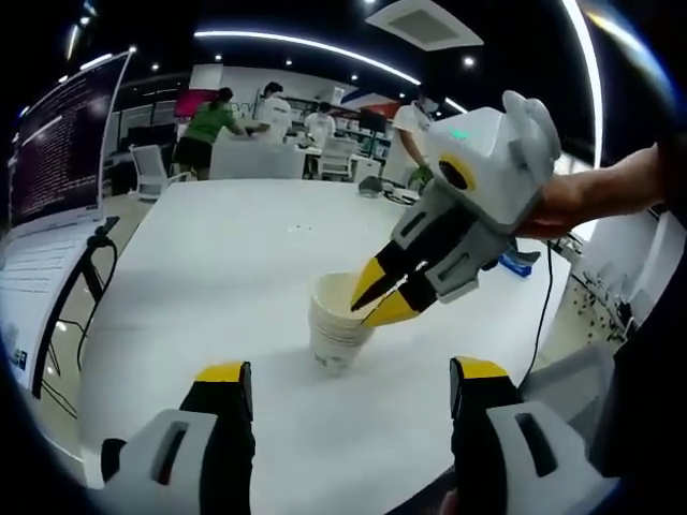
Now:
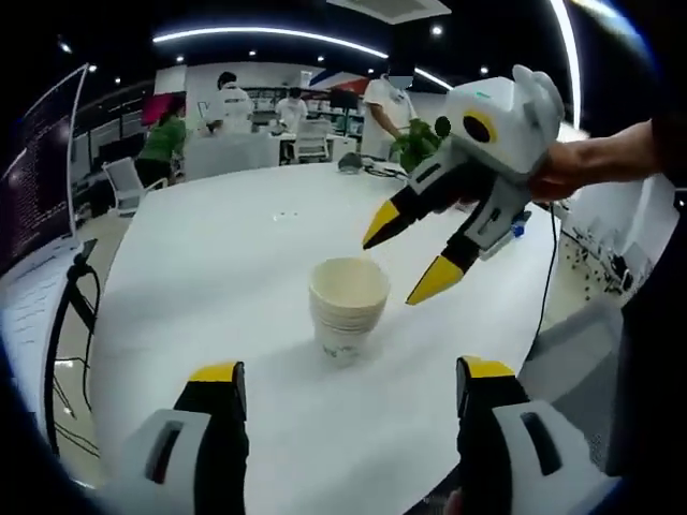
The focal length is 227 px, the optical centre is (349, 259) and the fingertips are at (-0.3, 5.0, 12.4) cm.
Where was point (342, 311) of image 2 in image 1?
[341, 322]
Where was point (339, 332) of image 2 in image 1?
[333, 342]
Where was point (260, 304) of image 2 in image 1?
[264, 307]
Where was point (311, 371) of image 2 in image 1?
[303, 377]
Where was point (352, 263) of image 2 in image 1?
[352, 278]
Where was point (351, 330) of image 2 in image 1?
[345, 342]
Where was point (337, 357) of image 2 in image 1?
[327, 366]
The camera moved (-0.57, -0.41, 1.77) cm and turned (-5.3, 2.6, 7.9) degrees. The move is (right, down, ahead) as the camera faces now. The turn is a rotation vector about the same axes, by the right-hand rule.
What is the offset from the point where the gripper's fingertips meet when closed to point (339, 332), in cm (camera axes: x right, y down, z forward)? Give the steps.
Same point in image 1: (333, 342)
Lens distortion: too large to triangulate
Depth ≈ 20.9 cm
Right of the camera ≈ -0.9 cm
Down from the camera ≈ 6.9 cm
From the fingertips = (right, down, depth) − fingertips = (-0.9, 6.9, 20.9) − (-0.3, 5.0, 12.4) = (-0.6, 1.9, 8.5) cm
Between the fingers? no
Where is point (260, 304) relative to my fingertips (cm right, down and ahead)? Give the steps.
Same point in image 1: (264, 307)
Lens distortion: small
With the camera's turn undone = (264, 307) rotated by (5.3, -2.6, -7.9) degrees = (260, 298)
Parallax in y = 298 − 304 = -6 px, too small to triangulate
Depth ≈ 32.9 cm
Right of the camera ≈ -13.8 cm
Down from the camera ≈ 6.9 cm
From the fingertips = (right, down, depth) − fingertips = (-13.8, 6.9, 32.9) − (-0.3, 5.0, 12.4) = (-13.5, 1.9, 20.5) cm
Between the fingers? no
